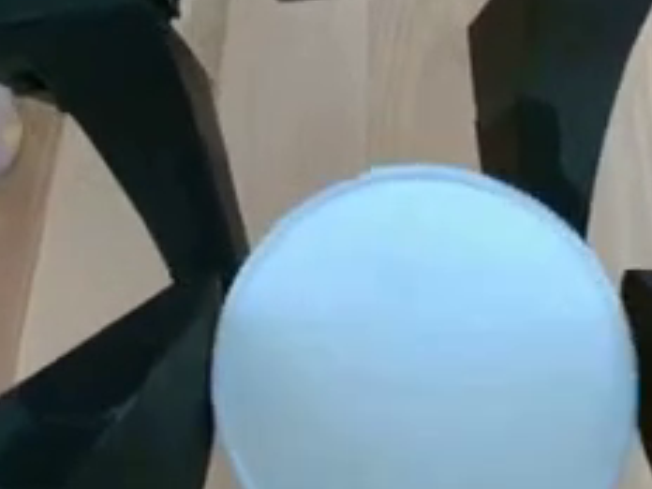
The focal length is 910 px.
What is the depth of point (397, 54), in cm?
28.7
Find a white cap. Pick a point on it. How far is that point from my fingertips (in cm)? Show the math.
Where the fingertips would meet: pixel (418, 307), depth: about 10.9 cm
White cap: pixel (422, 347), depth: about 9.6 cm
Forward = object depth - fingertip depth = 9.6 - 10.9 = -1.3 cm
Right of the fingertips: about -0.1 cm
Down from the fingertips: about 0.2 cm
Straight-line distance = sqrt(forward^2 + right^2 + down^2) = sqrt((-1.3)^2 + (-0.1)^2 + 0.2^2) = 1.3 cm
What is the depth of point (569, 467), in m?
0.09
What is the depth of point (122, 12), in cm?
12.5
